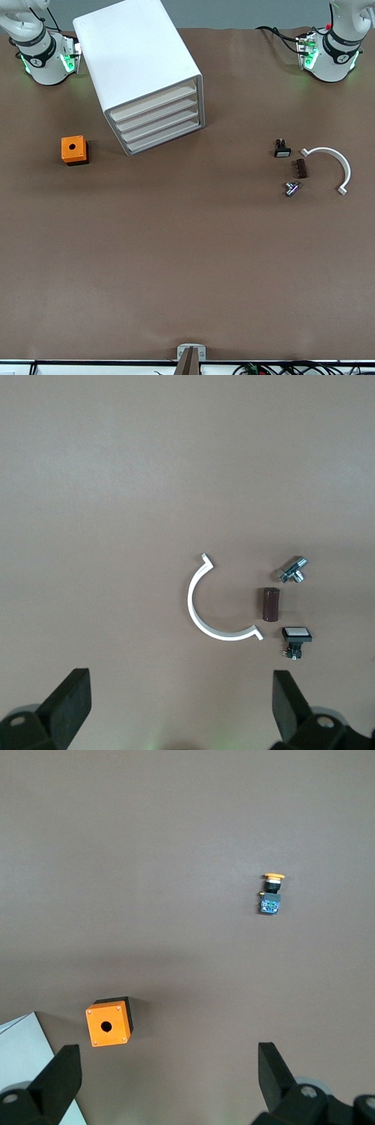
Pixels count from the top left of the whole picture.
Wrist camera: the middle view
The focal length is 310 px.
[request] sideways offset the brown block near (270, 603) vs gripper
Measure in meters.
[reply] Right 0.141 m
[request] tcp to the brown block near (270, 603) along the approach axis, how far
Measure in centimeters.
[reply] ~41.7 cm
